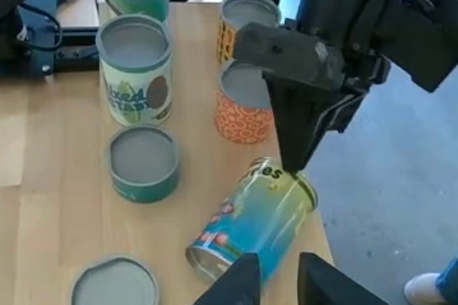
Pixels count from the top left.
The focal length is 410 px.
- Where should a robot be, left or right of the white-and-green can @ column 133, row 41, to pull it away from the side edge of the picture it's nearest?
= right
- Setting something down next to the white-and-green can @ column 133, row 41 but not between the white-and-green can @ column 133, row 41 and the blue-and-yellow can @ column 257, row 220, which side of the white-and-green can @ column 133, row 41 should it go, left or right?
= left
